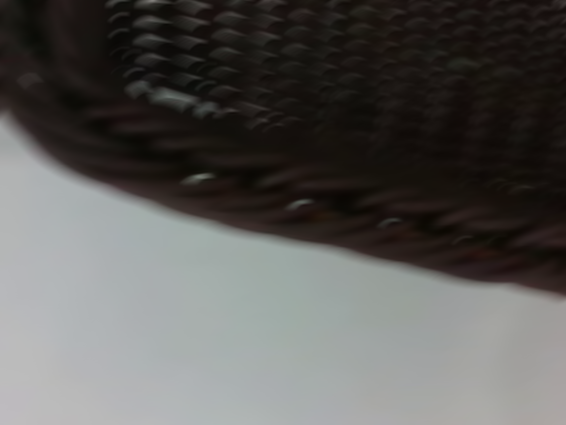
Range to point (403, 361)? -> ~30.3 cm
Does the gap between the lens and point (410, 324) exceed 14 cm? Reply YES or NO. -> YES
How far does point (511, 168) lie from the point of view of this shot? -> ~28.4 cm
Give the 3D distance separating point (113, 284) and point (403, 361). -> ~11.3 cm
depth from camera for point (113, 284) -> ~29.1 cm
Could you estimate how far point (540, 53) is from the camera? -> ~28.0 cm
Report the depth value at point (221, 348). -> ~29.3 cm
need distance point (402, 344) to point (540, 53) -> ~12.2 cm
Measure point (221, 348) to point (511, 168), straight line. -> ~12.6 cm
